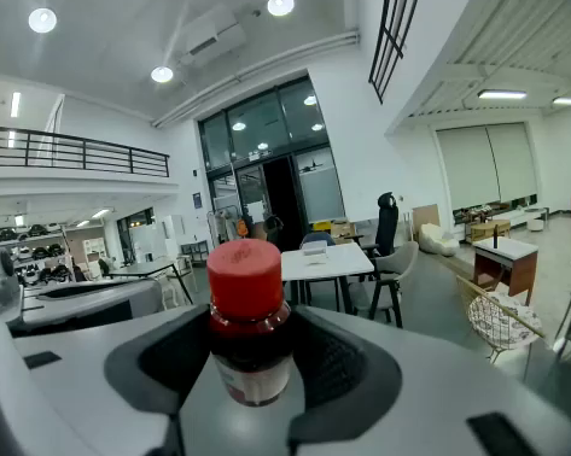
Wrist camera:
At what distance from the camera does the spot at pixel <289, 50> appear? 314.3 centimeters.
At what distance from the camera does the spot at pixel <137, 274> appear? 182.2 centimeters.
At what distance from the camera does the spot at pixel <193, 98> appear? 380.5 centimeters.
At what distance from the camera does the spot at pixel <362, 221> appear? 355.8 centimeters.
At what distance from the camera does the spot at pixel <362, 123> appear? 358.5 centimeters.
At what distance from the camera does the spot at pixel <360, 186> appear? 382.6 centimeters.
